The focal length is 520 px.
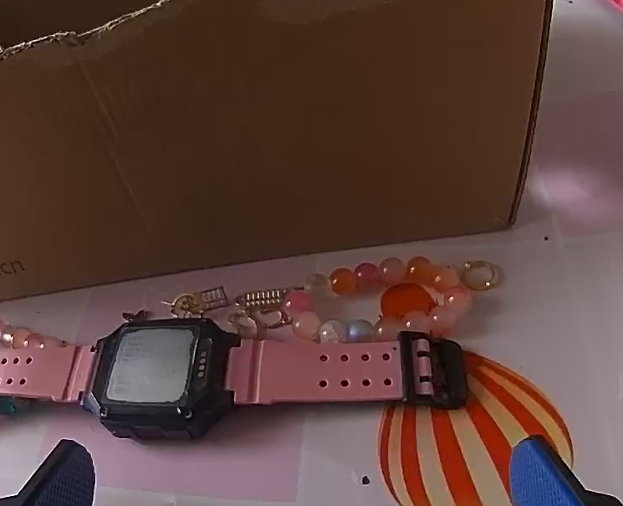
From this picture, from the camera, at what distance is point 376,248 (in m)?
0.19

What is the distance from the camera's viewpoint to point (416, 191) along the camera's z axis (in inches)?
6.64

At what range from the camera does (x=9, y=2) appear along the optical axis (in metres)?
0.27

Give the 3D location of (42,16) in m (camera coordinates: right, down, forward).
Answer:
(-0.171, -0.157, 0.276)

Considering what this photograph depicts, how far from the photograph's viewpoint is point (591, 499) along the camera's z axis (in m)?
0.08

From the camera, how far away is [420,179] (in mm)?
164

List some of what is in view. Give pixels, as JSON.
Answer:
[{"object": "orange bead bracelet", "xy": [398, 298]}]

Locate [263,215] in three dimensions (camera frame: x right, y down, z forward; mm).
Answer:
(-16, -13, 173)

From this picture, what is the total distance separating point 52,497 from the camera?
8.8cm

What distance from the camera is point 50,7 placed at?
274mm

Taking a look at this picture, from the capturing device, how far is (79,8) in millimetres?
277
